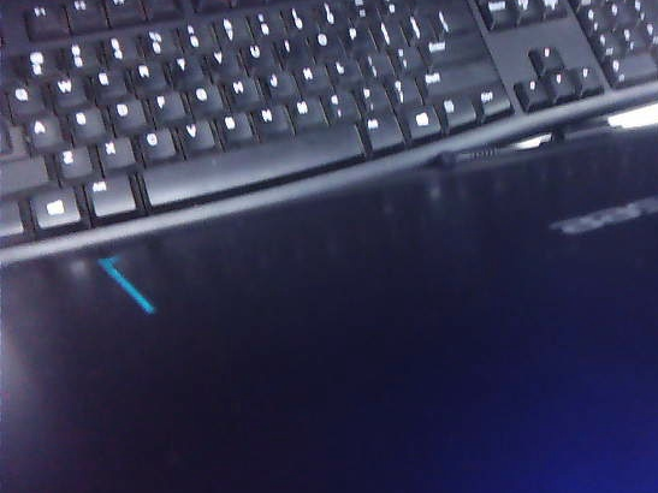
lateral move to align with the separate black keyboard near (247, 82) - 73 mm to the left
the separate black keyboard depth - 296 mm
